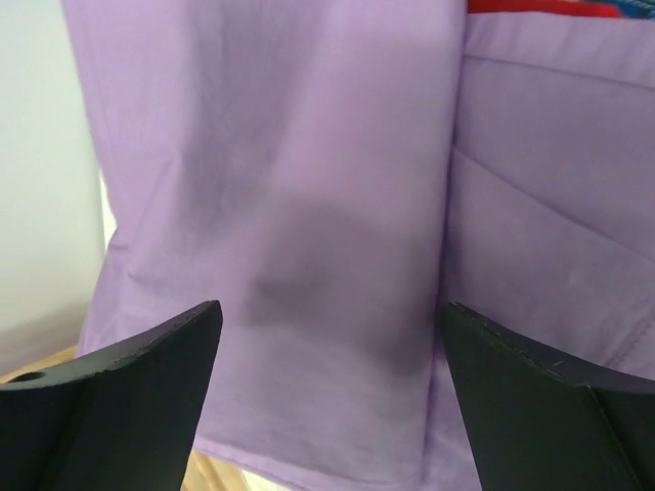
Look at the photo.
distance from camera to pixel (616, 127): 0.108m
pixel (506, 304) distance from viewpoint: 0.138m
pixel (571, 99) to pixel (568, 314) straight line: 0.066m
depth of pixel (560, 310): 0.128m
line length pixel (616, 127) to pixel (408, 244): 0.071m
estimated depth of pixel (408, 244): 0.147m
